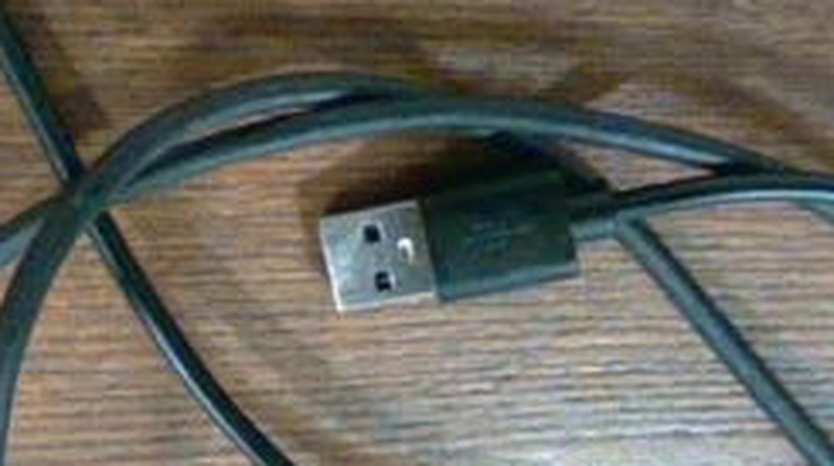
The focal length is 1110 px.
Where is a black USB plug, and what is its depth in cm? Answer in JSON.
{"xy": [454, 246], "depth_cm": 13.4}
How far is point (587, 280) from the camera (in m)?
0.15
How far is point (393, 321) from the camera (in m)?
0.14
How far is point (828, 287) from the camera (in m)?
0.15
